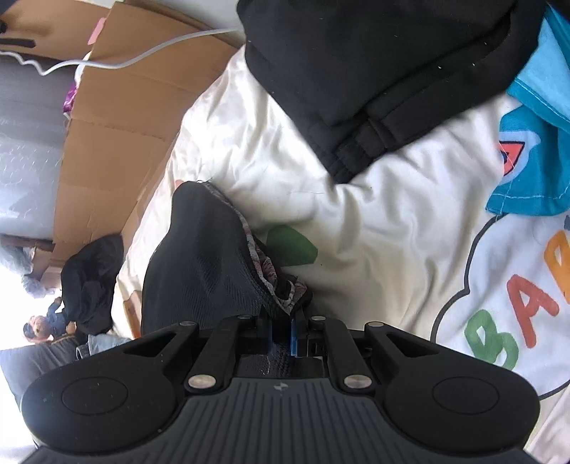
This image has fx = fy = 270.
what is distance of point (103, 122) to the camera approximately 35 cm
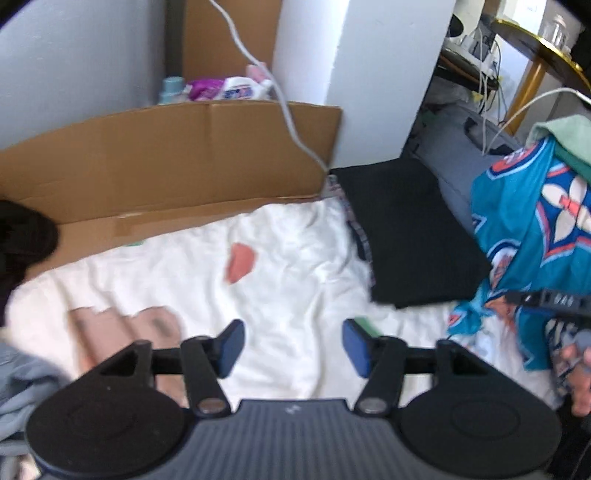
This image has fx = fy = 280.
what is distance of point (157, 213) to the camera approximately 50 cm
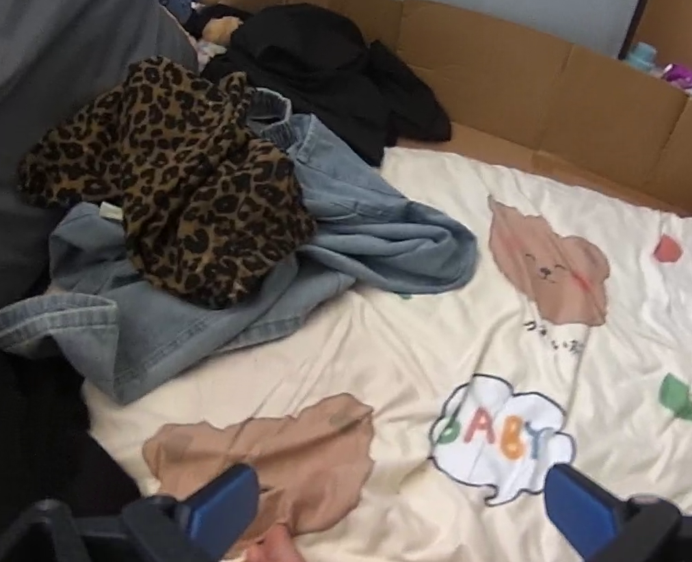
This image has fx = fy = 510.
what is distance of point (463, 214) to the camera approximately 65 cm
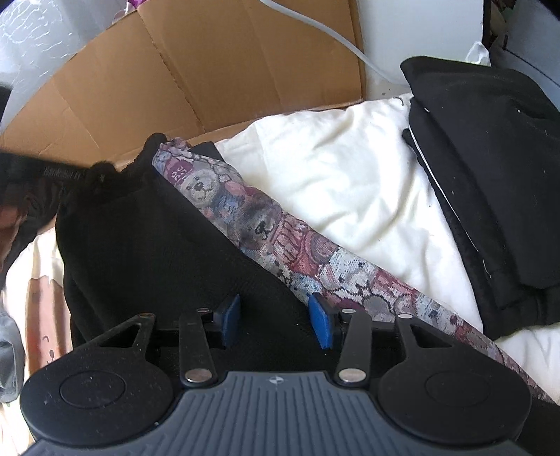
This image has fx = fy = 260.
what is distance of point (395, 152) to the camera approximately 21 cm
